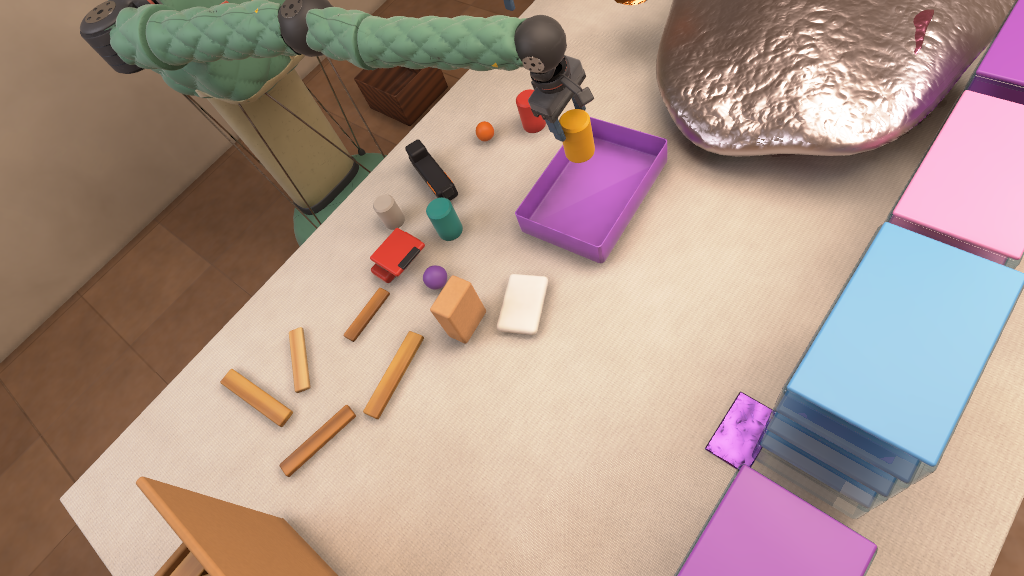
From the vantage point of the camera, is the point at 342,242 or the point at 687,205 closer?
the point at 687,205

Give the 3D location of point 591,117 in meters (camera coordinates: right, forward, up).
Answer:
(0.190, 1.433, 0.407)

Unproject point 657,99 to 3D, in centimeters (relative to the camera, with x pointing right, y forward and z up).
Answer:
(36.6, 150.9, 47.4)

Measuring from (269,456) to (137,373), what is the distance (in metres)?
1.481

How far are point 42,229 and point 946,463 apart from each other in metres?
3.072

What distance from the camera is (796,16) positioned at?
49.94 inches

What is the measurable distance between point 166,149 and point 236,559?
242.6 cm

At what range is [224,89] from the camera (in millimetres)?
1560

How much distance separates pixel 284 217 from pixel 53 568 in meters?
1.499

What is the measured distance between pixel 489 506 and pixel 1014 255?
918mm

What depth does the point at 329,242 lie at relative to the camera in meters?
1.517

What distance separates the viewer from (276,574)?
894mm

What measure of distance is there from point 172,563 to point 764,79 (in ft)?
4.668

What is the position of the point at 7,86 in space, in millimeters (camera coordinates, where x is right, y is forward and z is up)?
(-1822, 2167, 728)

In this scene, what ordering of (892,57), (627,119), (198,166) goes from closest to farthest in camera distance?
1. (892,57)
2. (627,119)
3. (198,166)

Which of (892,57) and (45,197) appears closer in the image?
(892,57)

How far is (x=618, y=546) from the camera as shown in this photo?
102.7 cm

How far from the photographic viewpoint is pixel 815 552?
73.4 centimetres

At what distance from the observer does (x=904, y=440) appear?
693mm

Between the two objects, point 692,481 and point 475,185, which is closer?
point 692,481

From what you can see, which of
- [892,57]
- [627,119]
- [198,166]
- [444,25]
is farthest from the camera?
[198,166]

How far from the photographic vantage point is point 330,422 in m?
1.250

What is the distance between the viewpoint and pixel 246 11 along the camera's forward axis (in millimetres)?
1183
